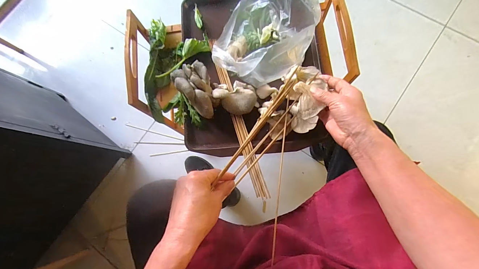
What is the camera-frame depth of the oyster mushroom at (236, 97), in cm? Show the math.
Edge pixels: (212, 96), (257, 96)
Actual size parallel to the image plane ~ 9.8 cm
Size in the image = 257 - 212 = 45 px
Focal length ~ 230 px
Distance from the camera = focal length * actual size / size in the image = 230 * 9.8 / 45 = 50.1 cm
